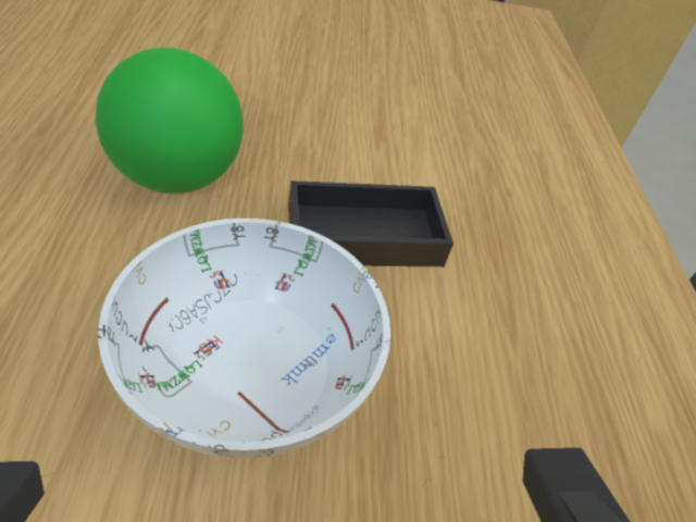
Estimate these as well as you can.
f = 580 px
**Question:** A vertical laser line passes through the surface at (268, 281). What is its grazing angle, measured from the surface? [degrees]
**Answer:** 41 degrees

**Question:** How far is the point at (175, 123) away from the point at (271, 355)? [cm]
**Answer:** 10 centimetres

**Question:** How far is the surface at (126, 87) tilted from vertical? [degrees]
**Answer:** 53 degrees

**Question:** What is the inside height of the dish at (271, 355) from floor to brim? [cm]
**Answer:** 3 centimetres

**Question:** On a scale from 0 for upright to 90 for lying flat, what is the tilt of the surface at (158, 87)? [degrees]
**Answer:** 58 degrees

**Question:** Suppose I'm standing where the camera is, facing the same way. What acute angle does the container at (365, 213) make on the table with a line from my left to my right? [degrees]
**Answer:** 7 degrees

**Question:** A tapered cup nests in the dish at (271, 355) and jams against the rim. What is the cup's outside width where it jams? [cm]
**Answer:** 10 centimetres

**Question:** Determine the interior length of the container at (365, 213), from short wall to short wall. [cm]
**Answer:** 7 centimetres

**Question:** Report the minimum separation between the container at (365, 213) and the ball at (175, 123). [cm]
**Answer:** 3 centimetres

